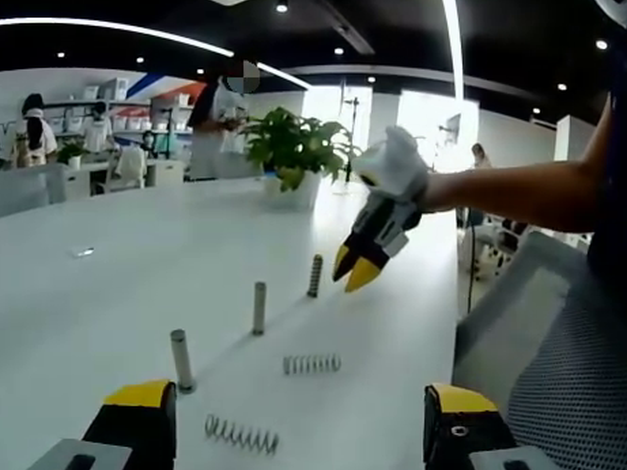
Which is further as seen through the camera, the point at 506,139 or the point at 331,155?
the point at 506,139

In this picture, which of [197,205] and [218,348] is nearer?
[218,348]

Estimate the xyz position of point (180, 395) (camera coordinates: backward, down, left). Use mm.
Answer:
(-187, 128, 107)

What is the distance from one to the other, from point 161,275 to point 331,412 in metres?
0.315

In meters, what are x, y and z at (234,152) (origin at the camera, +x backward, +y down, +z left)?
(-1.532, -0.466, 0.439)

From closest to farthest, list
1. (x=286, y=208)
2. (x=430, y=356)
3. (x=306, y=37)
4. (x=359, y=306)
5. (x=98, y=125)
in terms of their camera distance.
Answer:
1. (x=430, y=356)
2. (x=359, y=306)
3. (x=286, y=208)
4. (x=98, y=125)
5. (x=306, y=37)

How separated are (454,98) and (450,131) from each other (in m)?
2.096

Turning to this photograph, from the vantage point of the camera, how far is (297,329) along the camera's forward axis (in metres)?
0.307

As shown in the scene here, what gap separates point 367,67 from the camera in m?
4.665

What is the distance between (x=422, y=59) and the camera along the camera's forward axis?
411.8cm

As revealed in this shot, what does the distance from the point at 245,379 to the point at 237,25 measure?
197.06 inches

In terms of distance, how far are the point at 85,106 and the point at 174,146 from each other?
2276 mm

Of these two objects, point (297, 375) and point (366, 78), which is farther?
point (366, 78)

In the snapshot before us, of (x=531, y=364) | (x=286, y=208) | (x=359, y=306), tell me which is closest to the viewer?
(x=531, y=364)

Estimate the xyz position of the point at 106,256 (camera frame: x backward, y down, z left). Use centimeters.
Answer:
(-41.3, 3.1, 36.4)

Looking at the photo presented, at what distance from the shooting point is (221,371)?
0.226 metres

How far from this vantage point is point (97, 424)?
55 mm

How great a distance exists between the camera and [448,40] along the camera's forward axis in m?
3.307

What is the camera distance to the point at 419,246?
692 mm

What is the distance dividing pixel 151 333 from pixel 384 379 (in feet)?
0.785

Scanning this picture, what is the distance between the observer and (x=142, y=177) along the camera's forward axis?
251.2cm

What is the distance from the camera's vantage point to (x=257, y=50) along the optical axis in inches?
182.53

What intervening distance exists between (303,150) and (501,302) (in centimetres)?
70.7
